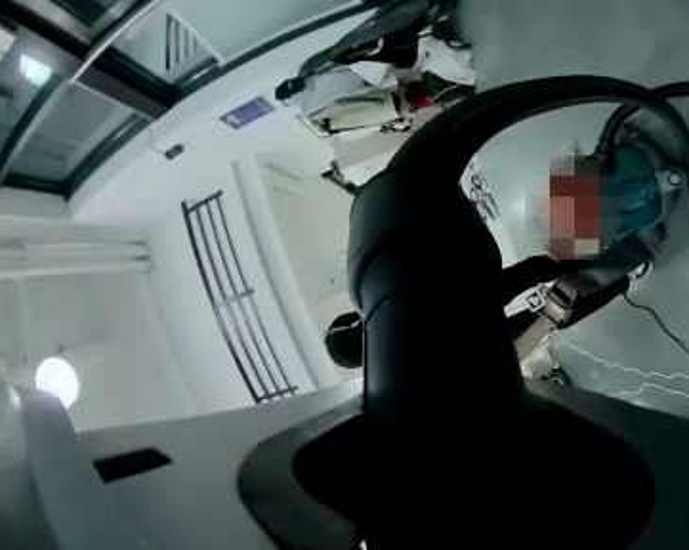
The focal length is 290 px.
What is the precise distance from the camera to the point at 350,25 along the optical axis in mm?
1934

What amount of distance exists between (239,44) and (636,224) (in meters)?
2.99

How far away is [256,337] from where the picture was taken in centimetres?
385.6

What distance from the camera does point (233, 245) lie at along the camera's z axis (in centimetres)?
381.2

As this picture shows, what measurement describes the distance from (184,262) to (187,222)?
21.38 inches

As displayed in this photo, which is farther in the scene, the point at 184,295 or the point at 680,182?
the point at 184,295

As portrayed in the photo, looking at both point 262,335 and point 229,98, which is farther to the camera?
point 262,335

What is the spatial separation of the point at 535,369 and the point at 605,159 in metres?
3.18

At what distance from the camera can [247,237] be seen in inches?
136.22

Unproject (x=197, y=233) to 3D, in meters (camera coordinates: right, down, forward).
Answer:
(-2.000, -0.500, 3.972)

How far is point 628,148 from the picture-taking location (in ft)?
1.77

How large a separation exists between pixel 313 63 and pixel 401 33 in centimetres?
70.3

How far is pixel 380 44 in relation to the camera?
5.776ft

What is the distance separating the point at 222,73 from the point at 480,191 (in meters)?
3.76

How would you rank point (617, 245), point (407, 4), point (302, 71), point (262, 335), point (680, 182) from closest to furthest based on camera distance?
point (680, 182) < point (617, 245) < point (407, 4) < point (302, 71) < point (262, 335)

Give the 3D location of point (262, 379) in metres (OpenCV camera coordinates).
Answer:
(-1.108, 1.347, 3.917)

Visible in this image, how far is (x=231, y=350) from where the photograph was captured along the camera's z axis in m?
3.99

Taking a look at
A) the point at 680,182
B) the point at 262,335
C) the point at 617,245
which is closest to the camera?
the point at 680,182

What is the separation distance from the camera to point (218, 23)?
1.83 meters

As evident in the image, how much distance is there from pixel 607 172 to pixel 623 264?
404 millimetres

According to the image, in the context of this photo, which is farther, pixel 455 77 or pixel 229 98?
pixel 229 98

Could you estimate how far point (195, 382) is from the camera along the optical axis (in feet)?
14.19

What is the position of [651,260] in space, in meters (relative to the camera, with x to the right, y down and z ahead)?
(1.195, -0.016, 0.722)
